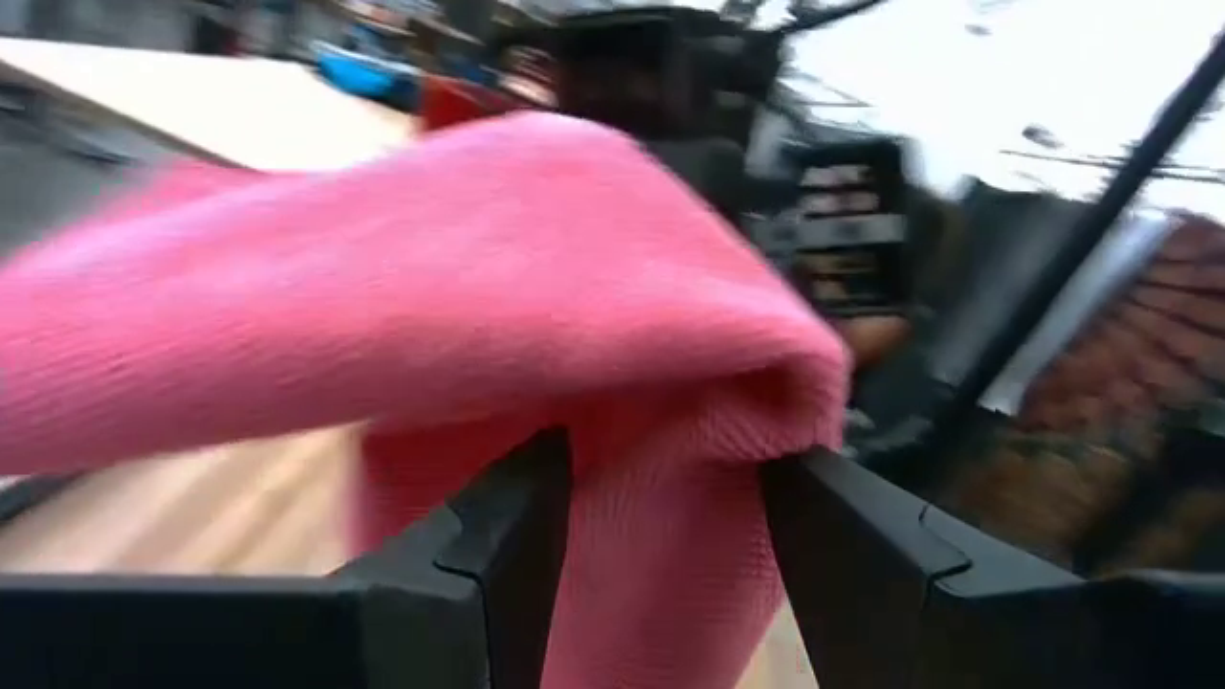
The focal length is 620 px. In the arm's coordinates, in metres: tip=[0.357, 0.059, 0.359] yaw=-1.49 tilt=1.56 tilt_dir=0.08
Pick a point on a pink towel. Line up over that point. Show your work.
Pink towel: at (659, 536)
Going straight down, the gripper lands: below the image
Offset right in the image ~ 0.003 m
Offset up in the image ~ -0.006 m (measured parallel to the ground, though from here the point appears above the landing spot)
Image right, in the arm's axes = (cos(yaw), sin(yaw)) = (cos(-1.49), sin(-1.49)) = (0.081, -0.997)
Image up, in the arm's axes = (-sin(yaw), cos(yaw)) = (0.997, 0.081)
Move = offset right * image right + offset up * image up = 0.003 * (0.081, -0.997) + (-0.006) * (0.997, 0.081) = (-0.006, -0.003) m
Goal = tip + move = (0.357, 0.059) + (-0.006, -0.003) = (0.351, 0.056) m
Length of the move = sqrt((-0.006)**2 + (-0.003)**2) = 0.007 m
Lined up before the move (within 0.02 m)? 0.007 < 0.02, so yes
